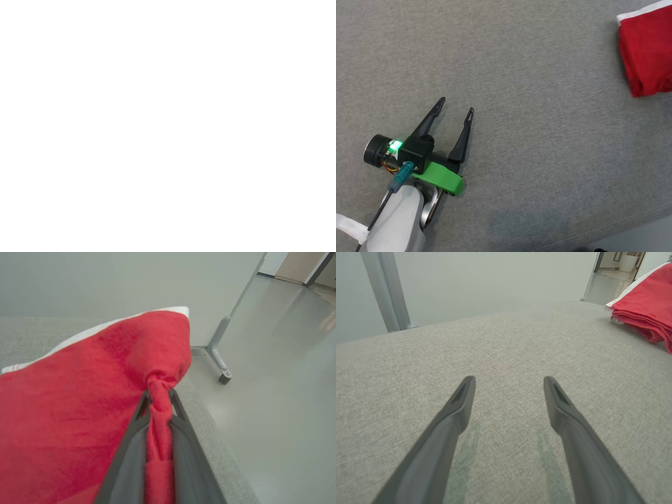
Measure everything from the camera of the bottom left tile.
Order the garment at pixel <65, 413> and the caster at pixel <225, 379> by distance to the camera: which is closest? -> garment
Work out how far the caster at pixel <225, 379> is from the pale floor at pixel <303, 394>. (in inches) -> 20.9
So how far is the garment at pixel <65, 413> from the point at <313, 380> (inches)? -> 57.4
